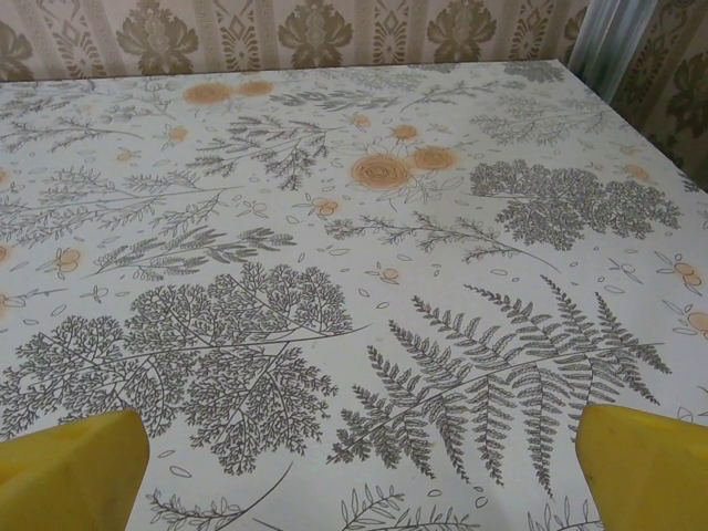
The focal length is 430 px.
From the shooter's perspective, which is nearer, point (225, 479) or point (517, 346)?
point (225, 479)

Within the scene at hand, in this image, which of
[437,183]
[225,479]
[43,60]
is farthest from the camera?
[43,60]

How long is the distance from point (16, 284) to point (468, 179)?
0.27 m

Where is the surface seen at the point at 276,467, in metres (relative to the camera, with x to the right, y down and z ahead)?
(-0.031, 0.077, 0.163)

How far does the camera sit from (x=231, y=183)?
284mm

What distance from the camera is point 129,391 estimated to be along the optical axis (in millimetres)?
183

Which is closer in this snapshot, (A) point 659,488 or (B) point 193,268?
(A) point 659,488

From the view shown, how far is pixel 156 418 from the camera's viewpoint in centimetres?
17.5

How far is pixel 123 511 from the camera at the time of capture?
86 millimetres

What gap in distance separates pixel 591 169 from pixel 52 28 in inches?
17.78

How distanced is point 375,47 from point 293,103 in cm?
11.9

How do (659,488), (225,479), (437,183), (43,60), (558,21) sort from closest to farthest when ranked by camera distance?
(659,488) → (225,479) → (437,183) → (43,60) → (558,21)

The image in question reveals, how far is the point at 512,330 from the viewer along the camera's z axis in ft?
0.69

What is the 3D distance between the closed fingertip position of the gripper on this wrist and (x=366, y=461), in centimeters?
8.2

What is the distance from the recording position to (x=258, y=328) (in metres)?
0.21

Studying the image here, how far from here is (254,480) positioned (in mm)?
160

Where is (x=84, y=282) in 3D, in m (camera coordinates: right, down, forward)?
(-0.142, 0.009, 0.223)

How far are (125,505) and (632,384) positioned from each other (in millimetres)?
198

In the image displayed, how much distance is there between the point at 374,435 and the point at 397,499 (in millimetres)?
25

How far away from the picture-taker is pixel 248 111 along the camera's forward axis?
0.35 meters

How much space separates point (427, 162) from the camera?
30.5 cm

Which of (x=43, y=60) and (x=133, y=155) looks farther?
(x=43, y=60)

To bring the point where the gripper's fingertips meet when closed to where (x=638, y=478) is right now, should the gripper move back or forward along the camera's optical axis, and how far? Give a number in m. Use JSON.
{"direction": "back", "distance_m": 0.018}

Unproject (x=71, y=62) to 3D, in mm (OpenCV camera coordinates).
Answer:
(-258, -183, 386)

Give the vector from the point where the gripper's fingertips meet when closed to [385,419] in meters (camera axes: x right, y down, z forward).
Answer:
(0.010, 0.028, 0.084)

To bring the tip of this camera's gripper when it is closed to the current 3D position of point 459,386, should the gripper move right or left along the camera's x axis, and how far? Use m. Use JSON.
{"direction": "right", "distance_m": 0.043}

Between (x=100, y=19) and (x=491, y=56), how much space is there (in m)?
0.37
